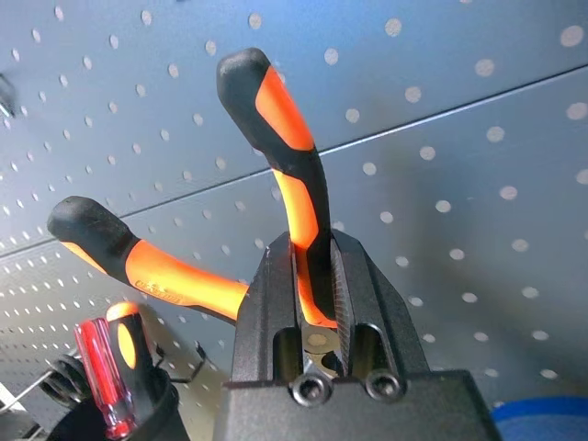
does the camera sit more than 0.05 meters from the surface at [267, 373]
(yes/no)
yes
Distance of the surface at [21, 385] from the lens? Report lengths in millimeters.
484
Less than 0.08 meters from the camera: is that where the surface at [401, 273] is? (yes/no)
no
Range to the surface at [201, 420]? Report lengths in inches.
13.1
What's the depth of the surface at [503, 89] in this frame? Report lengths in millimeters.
126
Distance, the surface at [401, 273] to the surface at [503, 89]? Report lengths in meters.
0.090
